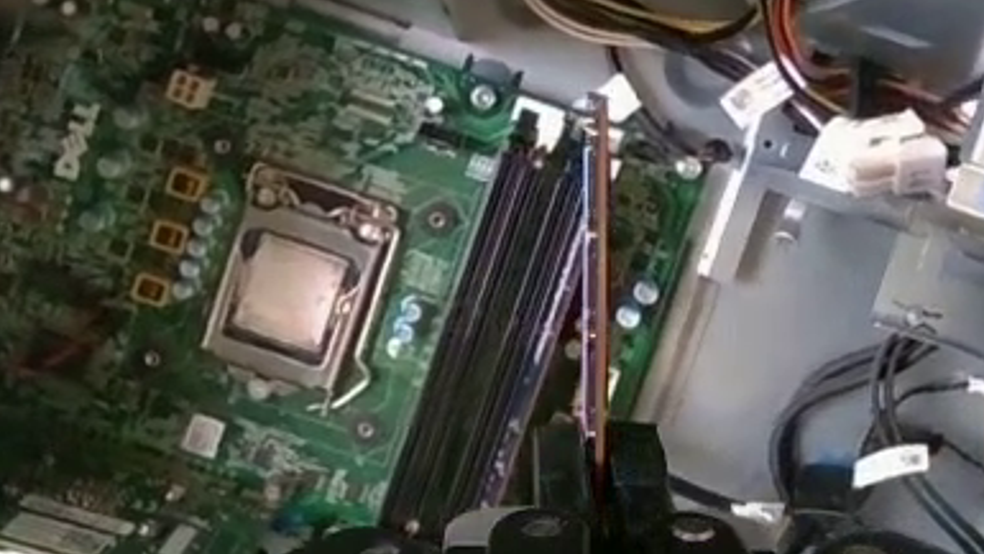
Estimate how far from the lens the board at (57, 414) is. (in centimetres)
33.8 centimeters
I need the width of the CPU socket at (305, 274). (in centimetres)
5.0 centimeters
How far is the board at (57, 414) located from the CPU socket at (305, 274) in centimetres?
9.8 centimeters
